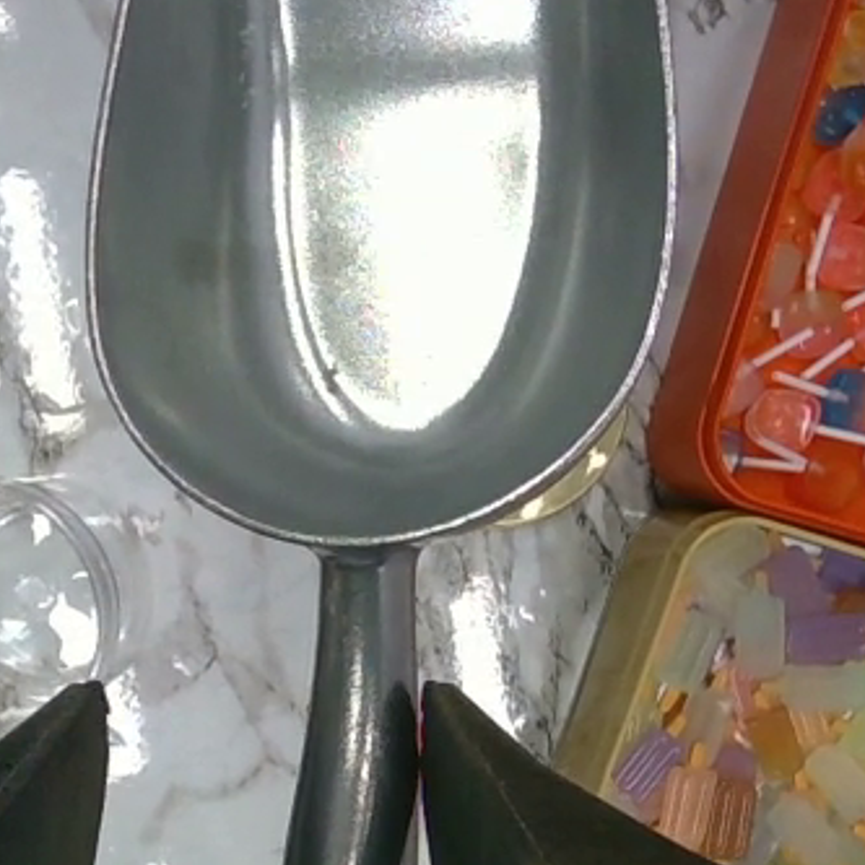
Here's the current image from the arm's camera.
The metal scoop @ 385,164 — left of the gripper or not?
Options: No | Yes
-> No
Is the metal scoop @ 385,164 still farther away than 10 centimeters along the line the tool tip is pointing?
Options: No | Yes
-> No
